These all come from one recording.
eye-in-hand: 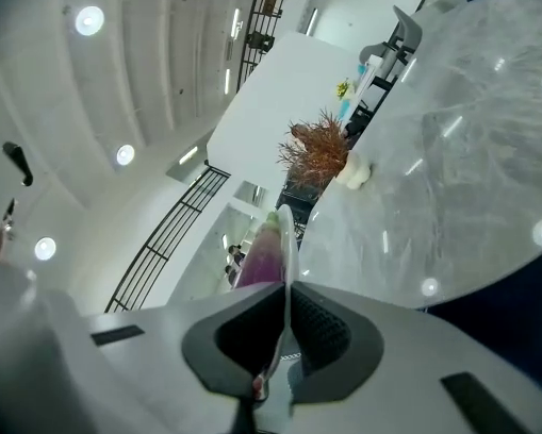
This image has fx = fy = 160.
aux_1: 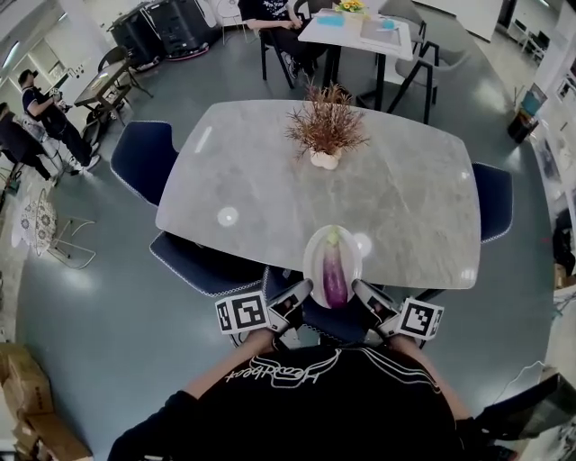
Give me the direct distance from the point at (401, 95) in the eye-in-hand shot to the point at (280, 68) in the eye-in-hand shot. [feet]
About 10.4 ft
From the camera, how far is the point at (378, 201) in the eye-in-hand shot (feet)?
About 1.1 ft
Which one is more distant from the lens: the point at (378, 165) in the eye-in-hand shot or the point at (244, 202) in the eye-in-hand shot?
The point at (244, 202) in the eye-in-hand shot
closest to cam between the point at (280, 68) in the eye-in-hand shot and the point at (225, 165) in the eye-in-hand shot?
The point at (280, 68) in the eye-in-hand shot
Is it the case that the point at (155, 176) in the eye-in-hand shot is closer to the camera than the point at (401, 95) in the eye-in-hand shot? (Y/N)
N
